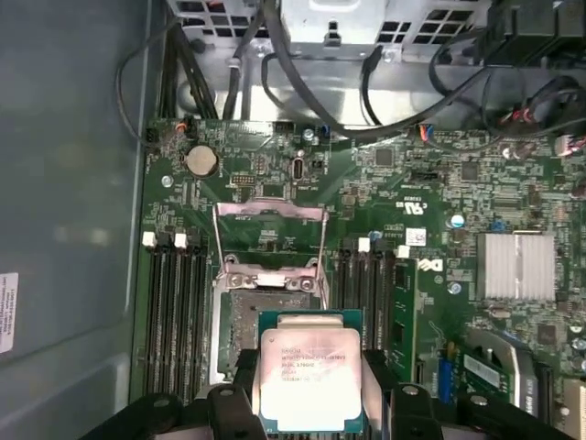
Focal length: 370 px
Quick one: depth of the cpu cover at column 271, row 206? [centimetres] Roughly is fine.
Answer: 24 centimetres
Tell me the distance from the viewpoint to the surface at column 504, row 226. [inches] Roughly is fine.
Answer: 9 inches
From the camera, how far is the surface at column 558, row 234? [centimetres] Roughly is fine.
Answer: 24 centimetres
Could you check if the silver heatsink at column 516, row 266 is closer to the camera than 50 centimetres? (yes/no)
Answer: yes
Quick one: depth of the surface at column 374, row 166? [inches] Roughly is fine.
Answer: 10 inches
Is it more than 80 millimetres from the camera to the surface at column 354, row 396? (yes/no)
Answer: yes
